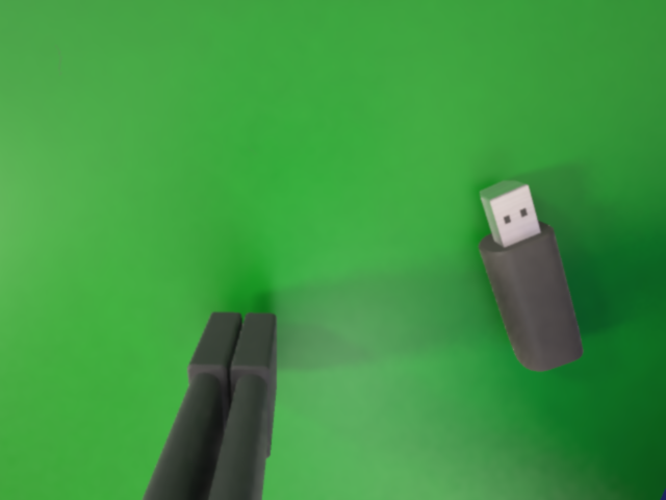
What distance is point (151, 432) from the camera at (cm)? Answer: roughly 11.0 centimeters
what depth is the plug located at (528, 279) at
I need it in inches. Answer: roughly 3.5 inches
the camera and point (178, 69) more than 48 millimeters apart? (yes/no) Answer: yes
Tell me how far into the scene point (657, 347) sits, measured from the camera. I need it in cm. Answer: roughly 11.3 centimeters
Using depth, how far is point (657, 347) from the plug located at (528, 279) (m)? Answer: roughly 0.055 meters
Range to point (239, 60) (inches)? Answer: roughly 3.0 inches
